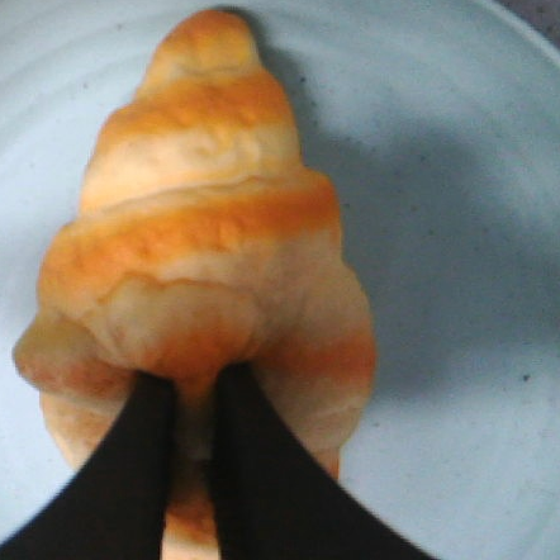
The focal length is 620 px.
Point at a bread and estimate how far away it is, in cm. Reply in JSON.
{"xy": [195, 262], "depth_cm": 11.3}
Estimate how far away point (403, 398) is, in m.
0.161
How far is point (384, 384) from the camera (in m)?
0.161
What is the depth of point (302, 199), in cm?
12.5
